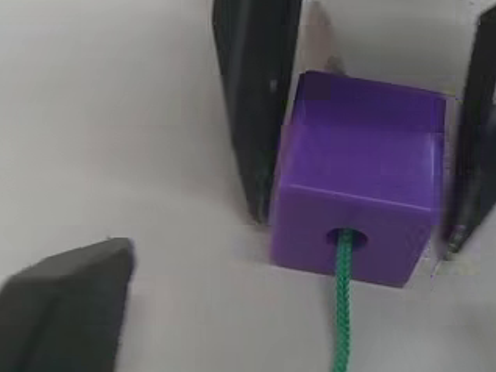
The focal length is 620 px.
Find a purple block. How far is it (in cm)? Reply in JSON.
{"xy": [356, 194], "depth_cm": 10.4}
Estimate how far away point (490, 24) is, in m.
0.12
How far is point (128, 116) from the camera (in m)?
0.14
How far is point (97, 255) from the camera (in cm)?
9.0
